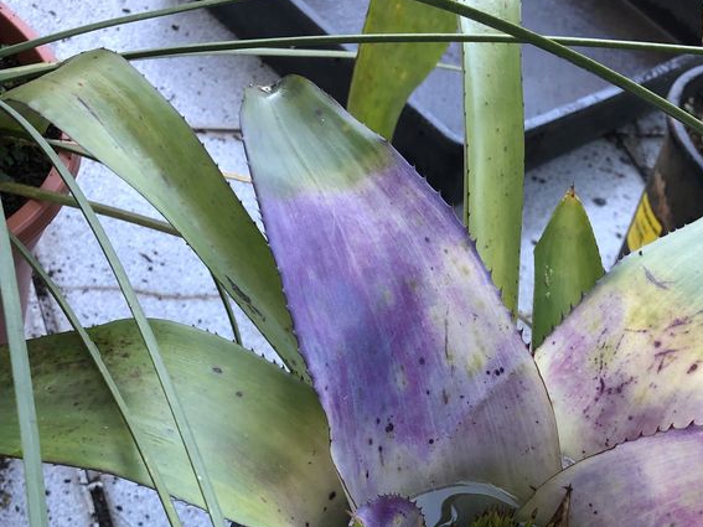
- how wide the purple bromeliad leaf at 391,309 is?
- My estimate is 88 mm.
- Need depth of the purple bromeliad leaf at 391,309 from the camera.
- I'd say 715 mm.
